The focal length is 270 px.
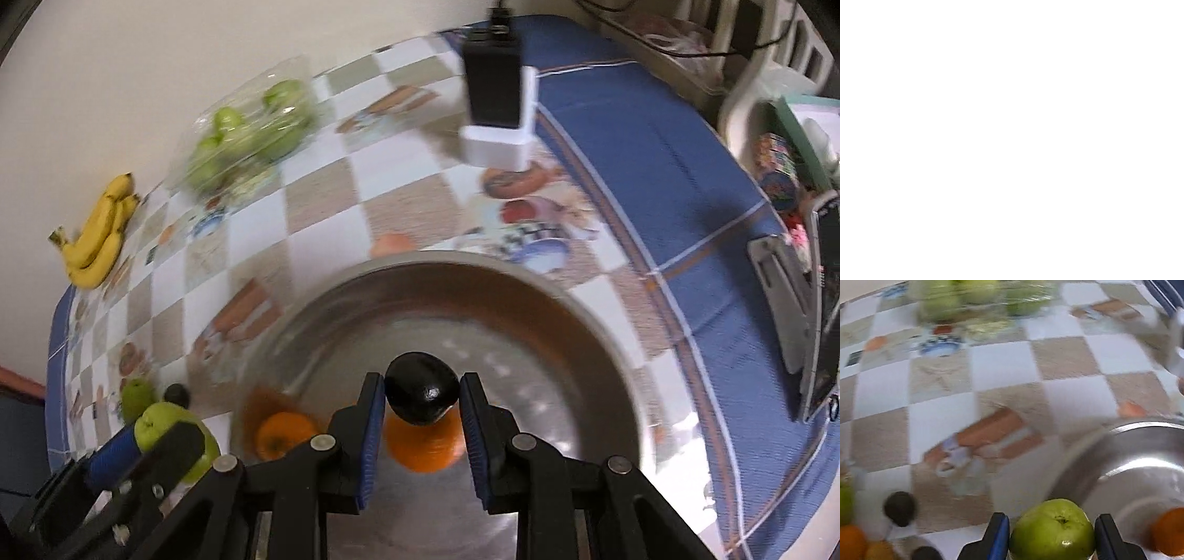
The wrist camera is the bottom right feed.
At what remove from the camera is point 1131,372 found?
274 mm

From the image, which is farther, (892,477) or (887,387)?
(887,387)

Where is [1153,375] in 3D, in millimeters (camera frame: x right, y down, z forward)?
(156, -53, 273)

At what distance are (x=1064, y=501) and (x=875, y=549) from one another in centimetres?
15.1

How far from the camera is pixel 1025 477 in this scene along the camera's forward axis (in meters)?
0.22

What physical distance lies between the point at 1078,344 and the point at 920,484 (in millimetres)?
218

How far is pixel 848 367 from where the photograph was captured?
287mm

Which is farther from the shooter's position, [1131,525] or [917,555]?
[1131,525]

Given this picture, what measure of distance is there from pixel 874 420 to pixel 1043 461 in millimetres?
169

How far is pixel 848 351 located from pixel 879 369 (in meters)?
0.08

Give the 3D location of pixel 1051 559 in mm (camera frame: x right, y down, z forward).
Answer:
(14, 53, 94)

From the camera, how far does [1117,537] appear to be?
8.5 centimetres

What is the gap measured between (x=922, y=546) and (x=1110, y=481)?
0.16 meters

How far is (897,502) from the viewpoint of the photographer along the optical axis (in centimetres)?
19.0

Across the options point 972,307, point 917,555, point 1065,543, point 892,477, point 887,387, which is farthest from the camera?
point 972,307

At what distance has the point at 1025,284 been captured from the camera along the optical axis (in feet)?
0.89

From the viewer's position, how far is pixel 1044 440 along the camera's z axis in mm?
233

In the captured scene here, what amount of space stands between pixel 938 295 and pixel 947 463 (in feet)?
0.60

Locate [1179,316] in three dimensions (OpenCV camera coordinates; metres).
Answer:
(0.214, -0.143, 0.294)

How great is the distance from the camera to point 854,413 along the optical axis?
25.4cm

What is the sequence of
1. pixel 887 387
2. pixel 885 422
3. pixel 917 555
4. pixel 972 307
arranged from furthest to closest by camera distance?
1. pixel 972 307
2. pixel 887 387
3. pixel 885 422
4. pixel 917 555

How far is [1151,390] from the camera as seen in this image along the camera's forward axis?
0.859ft

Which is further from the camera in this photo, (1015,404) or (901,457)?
(1015,404)
